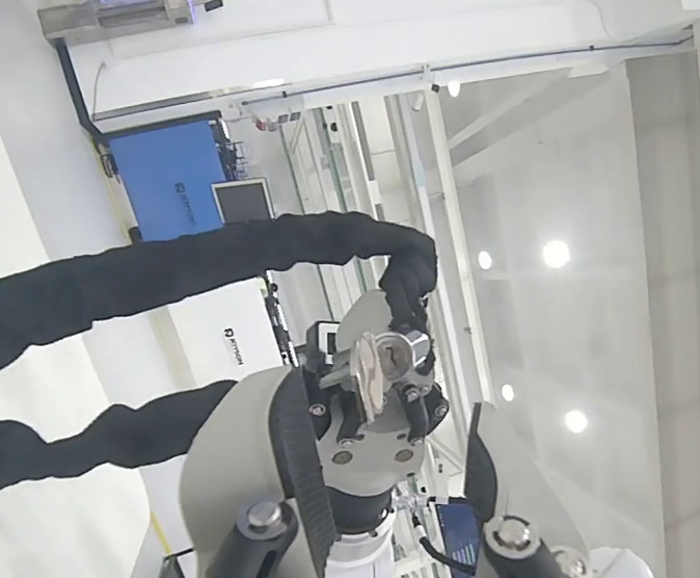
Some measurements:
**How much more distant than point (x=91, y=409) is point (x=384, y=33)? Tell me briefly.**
In this image, point (x=384, y=33) is behind point (x=91, y=409) by roughly 3.99 m.

